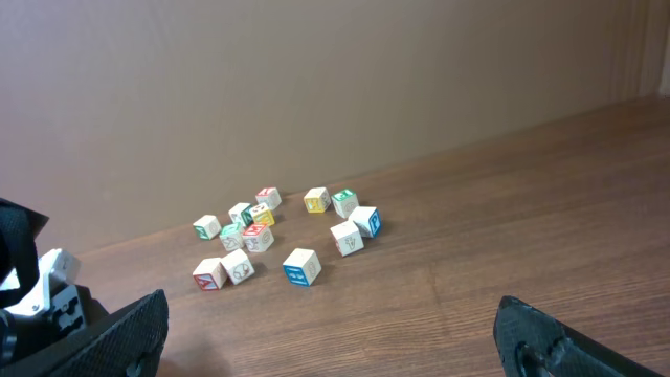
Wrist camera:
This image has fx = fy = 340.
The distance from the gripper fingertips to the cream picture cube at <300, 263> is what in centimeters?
30.0 centimeters
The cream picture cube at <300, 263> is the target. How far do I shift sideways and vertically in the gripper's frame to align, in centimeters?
3.7 centimeters to the left; 16.9 centimeters down
